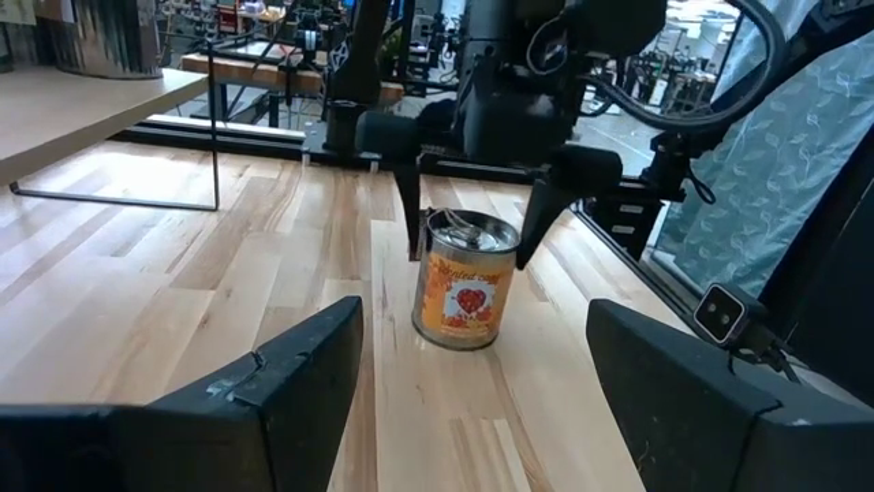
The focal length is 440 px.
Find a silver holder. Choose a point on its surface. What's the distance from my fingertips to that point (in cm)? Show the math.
Where the fingertips would meet: at (480, 326), depth: about 11.0 cm
Silver holder: at (466, 279), depth: about 33.3 cm
Ahead = object depth - fingertip depth = 33.3 - 11.0 = 22.3 cm
Right of the fingertips: about 1.0 cm
Down from the fingertips: about 0.4 cm
Straight-line distance = sqrt(ahead^2 + right^2 + down^2) = sqrt(22.3^2 + 1.0^2 + 0.4^2) = 22.3 cm
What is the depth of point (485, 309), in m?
0.350
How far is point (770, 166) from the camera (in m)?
2.117
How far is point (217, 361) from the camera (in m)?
0.307
